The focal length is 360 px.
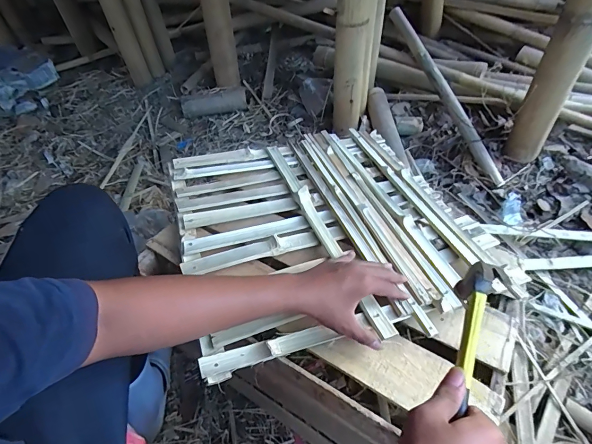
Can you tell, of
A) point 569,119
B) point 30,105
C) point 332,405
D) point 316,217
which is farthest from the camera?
point 30,105

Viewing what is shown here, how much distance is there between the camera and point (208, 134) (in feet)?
4.429

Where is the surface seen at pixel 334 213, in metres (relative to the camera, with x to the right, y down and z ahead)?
(0.070, -0.016, 0.698)

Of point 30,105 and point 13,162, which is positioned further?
point 30,105

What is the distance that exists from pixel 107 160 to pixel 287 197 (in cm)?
89.4

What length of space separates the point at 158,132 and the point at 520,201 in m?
1.237

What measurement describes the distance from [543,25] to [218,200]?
1.563 metres

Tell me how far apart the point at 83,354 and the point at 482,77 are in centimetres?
145.7

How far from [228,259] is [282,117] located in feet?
3.003

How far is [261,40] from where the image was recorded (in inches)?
66.62

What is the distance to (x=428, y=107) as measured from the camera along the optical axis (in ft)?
4.528

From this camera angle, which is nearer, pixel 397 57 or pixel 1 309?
pixel 1 309

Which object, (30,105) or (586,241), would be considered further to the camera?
(30,105)

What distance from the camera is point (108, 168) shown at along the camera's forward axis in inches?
49.31

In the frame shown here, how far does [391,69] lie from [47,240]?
1.291 metres

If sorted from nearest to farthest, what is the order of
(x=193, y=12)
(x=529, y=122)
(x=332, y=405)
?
(x=332, y=405) < (x=529, y=122) < (x=193, y=12)

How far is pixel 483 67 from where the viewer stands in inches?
53.02

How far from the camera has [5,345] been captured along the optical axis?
0.261 meters

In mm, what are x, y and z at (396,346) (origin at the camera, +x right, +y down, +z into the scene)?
(141, 178, 533)

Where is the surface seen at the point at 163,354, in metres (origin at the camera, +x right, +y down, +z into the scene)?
(-0.297, 0.297, 0.793)

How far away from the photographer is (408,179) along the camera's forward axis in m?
0.759

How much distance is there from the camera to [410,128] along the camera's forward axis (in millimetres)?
1299

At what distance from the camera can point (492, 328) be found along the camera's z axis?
21.79 inches
